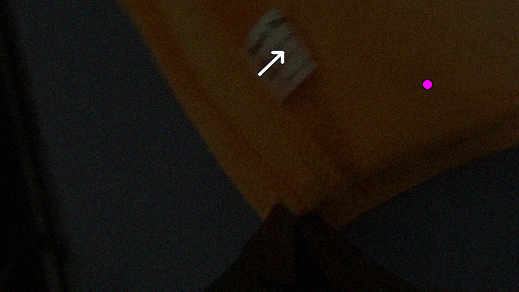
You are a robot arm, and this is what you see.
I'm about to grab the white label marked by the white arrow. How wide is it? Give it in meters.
The real-world width of the white label marked by the white arrow is close to 0.016 m.
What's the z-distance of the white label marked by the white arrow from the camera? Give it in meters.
In this image, the depth of the white label marked by the white arrow is roughly 0.104 m.
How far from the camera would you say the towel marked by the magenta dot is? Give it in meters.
Along the camera's viewing axis, the towel marked by the magenta dot is 0.092 m out.
